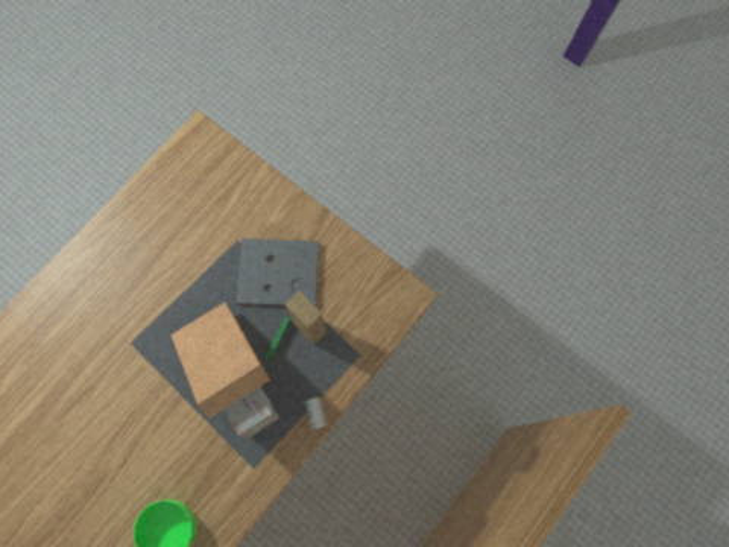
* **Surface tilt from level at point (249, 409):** 0°
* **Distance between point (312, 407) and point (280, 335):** 140 mm
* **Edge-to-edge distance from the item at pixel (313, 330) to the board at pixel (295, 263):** 10 mm
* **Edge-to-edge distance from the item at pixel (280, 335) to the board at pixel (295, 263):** 23 mm
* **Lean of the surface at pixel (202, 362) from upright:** 50°
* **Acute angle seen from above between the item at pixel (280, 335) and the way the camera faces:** 21°
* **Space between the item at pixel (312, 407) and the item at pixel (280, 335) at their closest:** 95 mm
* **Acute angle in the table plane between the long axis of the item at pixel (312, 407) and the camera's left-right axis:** 74°
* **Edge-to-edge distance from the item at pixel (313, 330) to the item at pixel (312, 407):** 94 mm
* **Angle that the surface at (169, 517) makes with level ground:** 0°
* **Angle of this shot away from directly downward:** 16°
